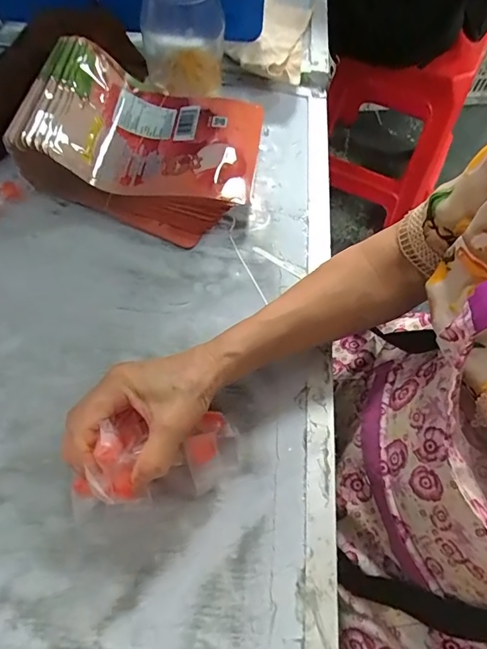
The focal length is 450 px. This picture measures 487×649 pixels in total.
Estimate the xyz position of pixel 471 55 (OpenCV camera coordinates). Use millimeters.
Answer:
(475, -560, 911)

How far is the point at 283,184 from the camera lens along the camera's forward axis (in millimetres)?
529

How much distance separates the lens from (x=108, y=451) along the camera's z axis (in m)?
0.32

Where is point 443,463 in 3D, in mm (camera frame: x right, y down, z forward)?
(148, 103, 337)

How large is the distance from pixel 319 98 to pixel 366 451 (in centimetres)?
46.6

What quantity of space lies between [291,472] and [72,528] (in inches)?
7.23

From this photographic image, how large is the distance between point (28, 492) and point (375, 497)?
11.50 inches

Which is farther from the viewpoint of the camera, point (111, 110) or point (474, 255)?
point (111, 110)

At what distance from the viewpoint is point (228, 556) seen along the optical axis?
362 millimetres

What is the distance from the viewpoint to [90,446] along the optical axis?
325 mm

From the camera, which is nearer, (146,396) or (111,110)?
(146,396)

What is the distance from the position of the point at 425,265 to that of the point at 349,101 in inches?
45.12

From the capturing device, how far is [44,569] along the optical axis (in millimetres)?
355

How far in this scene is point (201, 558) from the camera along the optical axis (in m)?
0.36

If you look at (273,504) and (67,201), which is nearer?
(273,504)

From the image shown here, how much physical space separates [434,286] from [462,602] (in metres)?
0.24

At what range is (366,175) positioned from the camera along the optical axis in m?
1.09

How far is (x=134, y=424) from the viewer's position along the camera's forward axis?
0.35m

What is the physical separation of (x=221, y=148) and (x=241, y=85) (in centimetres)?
16.0

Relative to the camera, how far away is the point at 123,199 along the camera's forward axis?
476 mm

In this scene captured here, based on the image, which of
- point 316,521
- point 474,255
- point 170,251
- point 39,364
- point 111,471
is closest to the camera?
point 474,255

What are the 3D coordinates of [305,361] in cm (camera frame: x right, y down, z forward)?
(6.0, 3.5, 43.2)

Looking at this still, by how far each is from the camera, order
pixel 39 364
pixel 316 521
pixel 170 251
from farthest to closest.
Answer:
pixel 170 251
pixel 39 364
pixel 316 521
